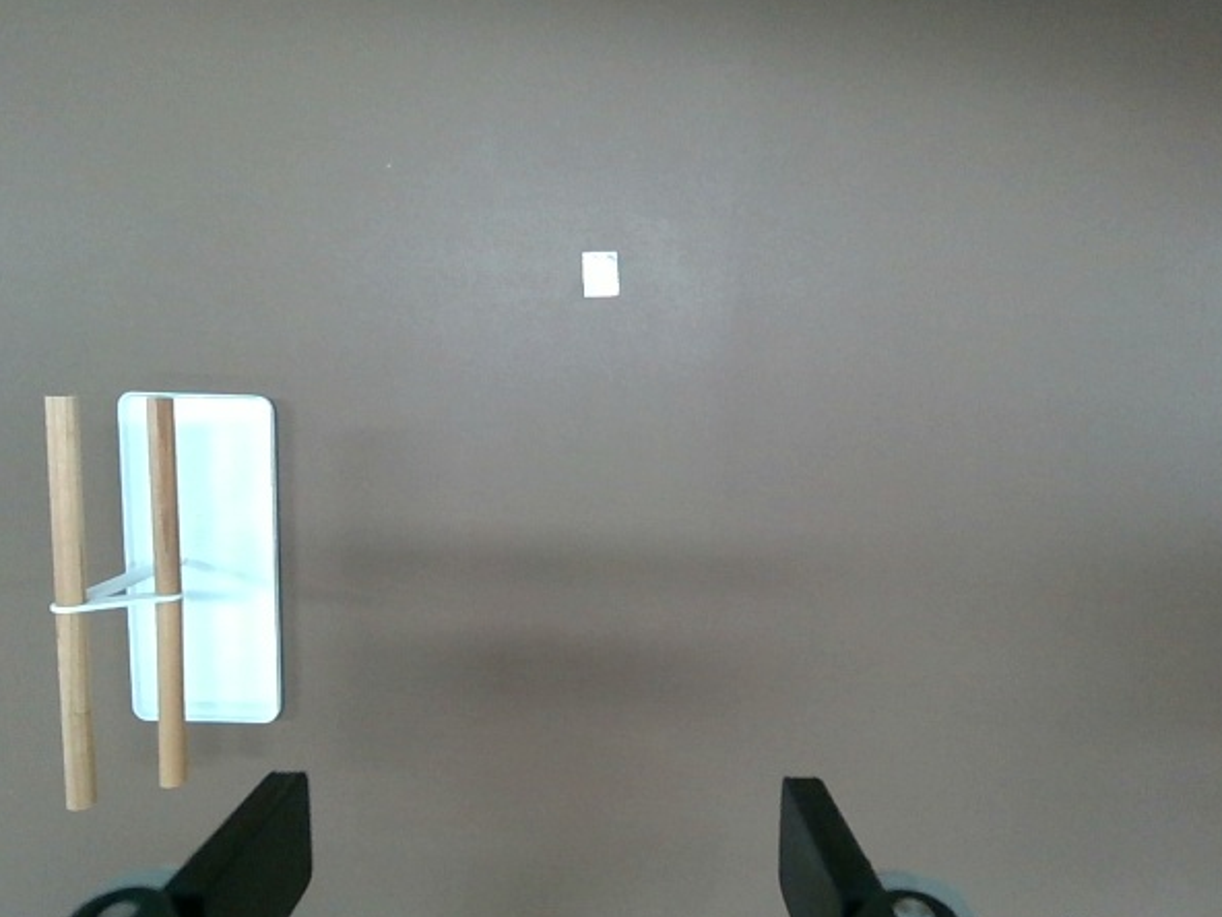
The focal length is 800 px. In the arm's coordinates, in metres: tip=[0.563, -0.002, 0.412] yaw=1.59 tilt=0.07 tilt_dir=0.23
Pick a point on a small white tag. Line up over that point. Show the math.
Small white tag: pixel (599, 263)
Where the gripper would land: (576, 485)
Offset right in the picture: about 0.019 m
Offset up in the picture: about 0.156 m
Picture right, in the arm's axes = (cos(yaw), sin(yaw)) = (cos(1.59), sin(1.59)) = (-0.019, 1.000)
Picture up, in the arm's axes = (-sin(yaw), cos(yaw)) = (-1.000, -0.019)
Move = offset right * picture right + offset up * picture up = 0.019 * (-0.019, 1.000) + 0.156 * (-1.000, -0.019) = (-0.156, 0.016) m
Target = tip + move = (0.563, -0.002) + (-0.156, 0.016) = (0.407, 0.014) m
Distance to move = sqrt((-0.156)^2 + 0.016^2) = 0.157 m
Lined up before moving (within 0.02 m)? 0.157 >= 0.02, so no
